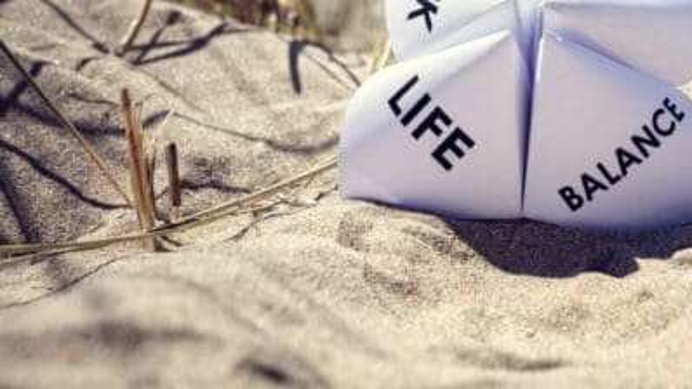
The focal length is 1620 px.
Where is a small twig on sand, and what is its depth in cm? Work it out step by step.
Pixel: (138, 171)
Endpoints: (124, 89), (152, 250)
Size in pixels = √((152 − 124)² + (250 − 89)²) = 163 px
Physical size ≈ 4.4 cm
Depth = focal length × physical size / size in pixels = 1620 × 4.4 / 163 = 43.7 cm
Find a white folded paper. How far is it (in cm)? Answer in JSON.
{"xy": [546, 113], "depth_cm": 45.6}
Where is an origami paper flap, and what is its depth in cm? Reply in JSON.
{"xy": [612, 145], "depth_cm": 45.8}
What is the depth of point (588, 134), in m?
0.457
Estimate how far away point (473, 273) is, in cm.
42.9
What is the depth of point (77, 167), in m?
0.486
